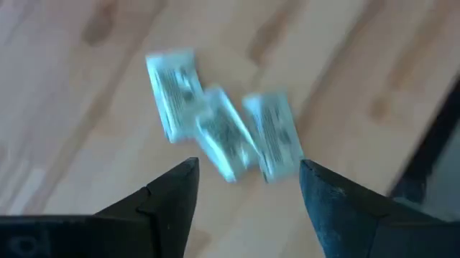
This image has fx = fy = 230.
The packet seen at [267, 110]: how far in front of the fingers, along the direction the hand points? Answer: Around 7.2 centimetres to go.
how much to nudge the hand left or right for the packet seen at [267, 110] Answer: Roughly 1.6 centimetres to the right.
